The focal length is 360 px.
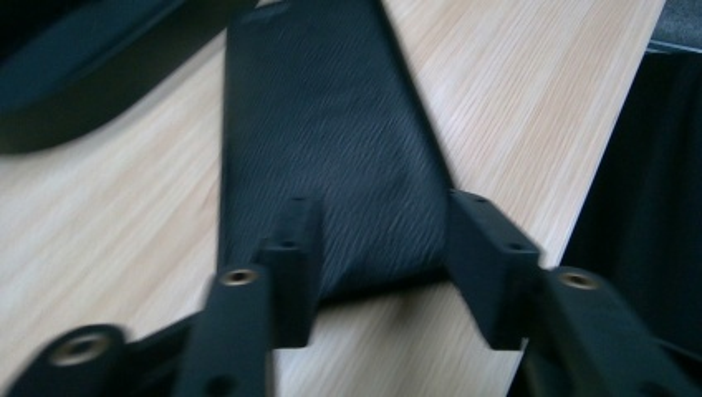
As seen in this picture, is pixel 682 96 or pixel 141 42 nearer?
pixel 682 96

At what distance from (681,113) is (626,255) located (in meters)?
0.076

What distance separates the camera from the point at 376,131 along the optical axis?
15.8cm

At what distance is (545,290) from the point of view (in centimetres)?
6.6

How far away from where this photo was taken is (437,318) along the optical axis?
125mm

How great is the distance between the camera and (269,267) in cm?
7.3

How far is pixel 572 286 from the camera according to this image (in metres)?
0.064

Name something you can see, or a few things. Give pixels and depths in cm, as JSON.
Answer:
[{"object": "wallet", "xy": [331, 139], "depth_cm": 15.9}]

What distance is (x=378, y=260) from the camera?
0.131 metres

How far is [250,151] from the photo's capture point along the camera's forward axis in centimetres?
16.3

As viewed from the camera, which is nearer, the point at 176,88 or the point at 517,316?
the point at 517,316

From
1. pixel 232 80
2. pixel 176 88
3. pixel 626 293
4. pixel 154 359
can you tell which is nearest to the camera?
pixel 154 359

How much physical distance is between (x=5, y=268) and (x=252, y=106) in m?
0.137

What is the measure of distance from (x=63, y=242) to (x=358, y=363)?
151 mm

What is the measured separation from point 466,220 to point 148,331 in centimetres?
12.7

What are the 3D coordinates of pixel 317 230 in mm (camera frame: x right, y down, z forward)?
(-9, 8, 90)

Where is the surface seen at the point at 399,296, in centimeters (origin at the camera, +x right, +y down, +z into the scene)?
(1.8, 3.6, 13.1)

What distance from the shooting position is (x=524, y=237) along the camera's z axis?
7.5cm
